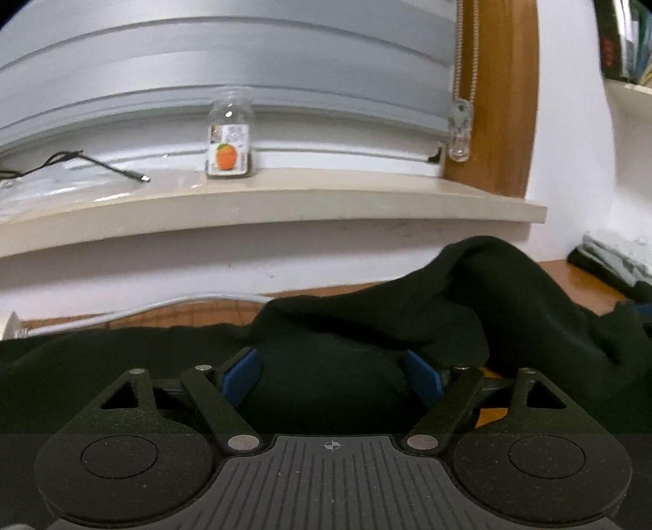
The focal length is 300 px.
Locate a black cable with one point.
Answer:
(102,163)

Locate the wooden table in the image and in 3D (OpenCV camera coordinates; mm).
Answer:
[571,277], at (457, -2, 453)

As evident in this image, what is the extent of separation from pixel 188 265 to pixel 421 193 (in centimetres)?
23.1

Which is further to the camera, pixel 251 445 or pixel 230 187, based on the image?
pixel 230 187

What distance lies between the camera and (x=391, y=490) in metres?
0.046

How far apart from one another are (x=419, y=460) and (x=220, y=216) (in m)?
0.210

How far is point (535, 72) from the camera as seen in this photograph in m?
0.288

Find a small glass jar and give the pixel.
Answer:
(229, 141)

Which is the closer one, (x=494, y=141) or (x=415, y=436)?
(x=415, y=436)

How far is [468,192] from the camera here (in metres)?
0.330

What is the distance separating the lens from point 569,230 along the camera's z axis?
0.508 metres

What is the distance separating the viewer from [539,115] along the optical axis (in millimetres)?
342

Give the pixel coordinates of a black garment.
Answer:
(367, 326)

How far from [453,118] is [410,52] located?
114mm

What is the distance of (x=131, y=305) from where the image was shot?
0.248 m

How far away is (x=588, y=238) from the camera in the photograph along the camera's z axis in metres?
0.541

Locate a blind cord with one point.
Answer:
(463, 122)

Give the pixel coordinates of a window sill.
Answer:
(285, 204)

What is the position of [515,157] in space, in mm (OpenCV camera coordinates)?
(252, -167, 341)

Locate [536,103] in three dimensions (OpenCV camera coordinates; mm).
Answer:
(294, -253, 312)

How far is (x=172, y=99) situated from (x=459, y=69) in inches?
15.02

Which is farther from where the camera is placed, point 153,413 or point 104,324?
point 104,324

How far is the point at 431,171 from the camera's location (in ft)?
1.417
